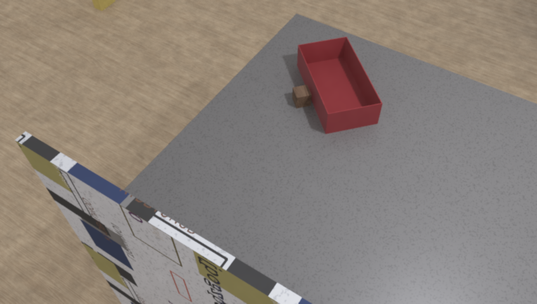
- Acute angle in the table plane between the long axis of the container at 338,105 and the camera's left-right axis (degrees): 76 deg
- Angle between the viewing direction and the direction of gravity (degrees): 38 deg
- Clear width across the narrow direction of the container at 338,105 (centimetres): 12 centimeters
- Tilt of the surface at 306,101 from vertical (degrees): 0 deg
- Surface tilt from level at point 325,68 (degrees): 0 deg
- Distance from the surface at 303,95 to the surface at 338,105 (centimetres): 9 centimeters
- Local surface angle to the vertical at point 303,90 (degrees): 90 deg
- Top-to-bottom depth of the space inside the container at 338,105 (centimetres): 6 centimeters
